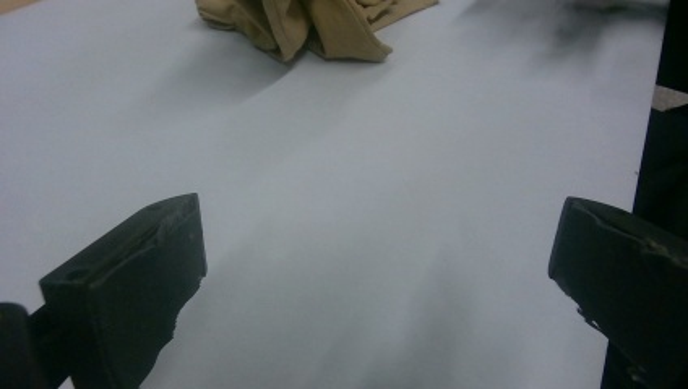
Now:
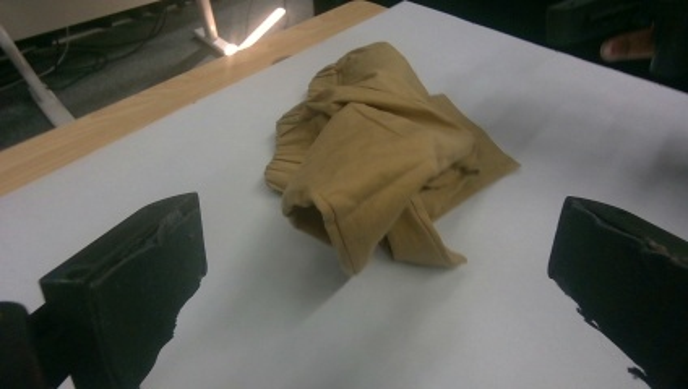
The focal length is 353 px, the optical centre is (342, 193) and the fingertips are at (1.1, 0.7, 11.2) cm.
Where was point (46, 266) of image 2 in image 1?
out of view
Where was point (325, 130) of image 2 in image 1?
out of view
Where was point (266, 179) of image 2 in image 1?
[200, 9]
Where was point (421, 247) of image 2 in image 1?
[349, 36]
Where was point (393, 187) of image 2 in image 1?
out of view
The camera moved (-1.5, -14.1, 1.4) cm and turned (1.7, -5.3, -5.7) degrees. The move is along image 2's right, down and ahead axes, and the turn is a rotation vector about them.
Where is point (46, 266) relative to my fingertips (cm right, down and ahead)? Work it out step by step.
Same point in image 1: out of view, so can't triangulate
Depth ≈ 24.9 cm
Right of the camera ≈ -21.2 cm
Down from the camera ≈ 5.2 cm
Offset = (right, down, depth) − fingertips = (-21.2, 5.2, 24.9) − (1.1, 0.7, 11.2) = (-22.3, 4.5, 13.7) cm
Between the fingers? no
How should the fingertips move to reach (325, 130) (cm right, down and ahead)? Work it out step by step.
Same point in image 1: out of view, so can't triangulate
Depth ≈ 22.4 cm
Right of the camera = (x − centre x) × depth / focal length = (325 − 342) × 22.4 / 353 = -1.1 cm
Down from the camera = (y − centre y) × depth / focal length = (130 − 193) × 22.4 / 353 = -4.0 cm
Offset = (right, down, depth) − fingertips = (-1.1, -4.0, 22.4) − (1.1, 0.7, 11.2) = (-2.2, -4.7, 11.2) cm
Between the fingers? no
